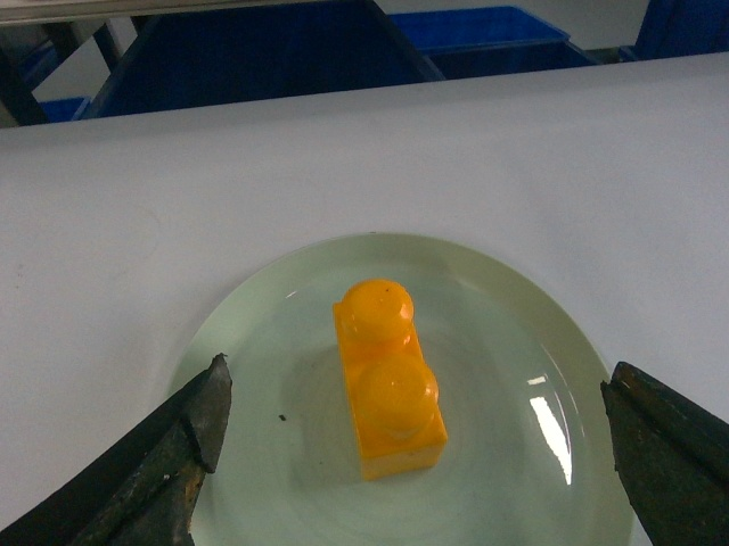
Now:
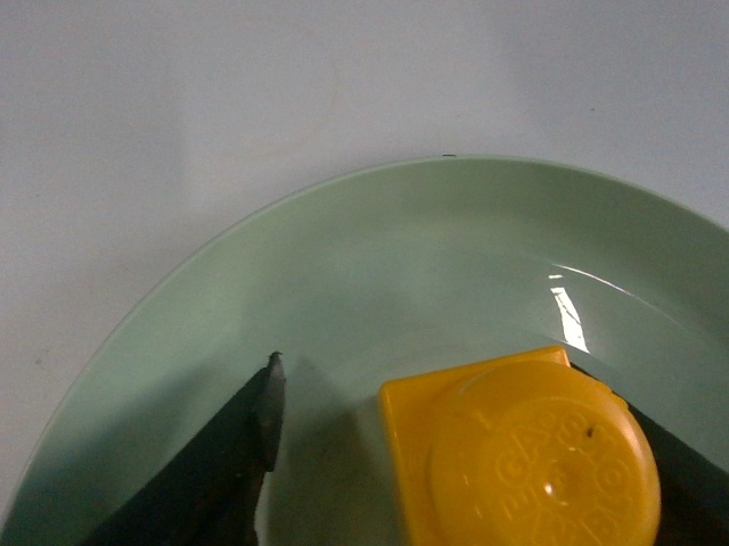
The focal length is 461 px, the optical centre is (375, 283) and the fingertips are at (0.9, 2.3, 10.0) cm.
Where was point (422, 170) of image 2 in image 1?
[362, 239]
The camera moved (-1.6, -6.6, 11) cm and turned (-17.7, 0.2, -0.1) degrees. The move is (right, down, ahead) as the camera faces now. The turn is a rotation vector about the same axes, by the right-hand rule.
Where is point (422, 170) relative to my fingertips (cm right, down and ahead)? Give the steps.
In image 1: (362, 239)
Lens distortion: small
Without the rotation = (362, 239) rotated by (17.7, -0.2, 0.1) degrees = (359, 86)
Shift in y = 86 - 170 = -84 px
Pixels from centre = 86 - 283 = -197 px
Depth = (focal length * move down - pixels from centre * move ahead) / shift = (461 * (-6.6) - (-197) * 11) / (-84) = (-3042.6 - (-2167)) / (-84) = -875.6 / (-84) = 10.4 cm
Right of the camera = (x - centre x) * depth / focal length = (422 - 375) * 10.4 / 461 = 1.1 cm
Down from the camera = (y - centre y) * depth / focal length = (170 - 283) * 10.4 / 461 = -2.5 cm
Offset = (right, down, depth) - fingertips = (1.1, -2.5, 10.4) - (0.9, 2.3, 10.0) = (0.2, -4.8, 0.4) cm
Between the fingers? no
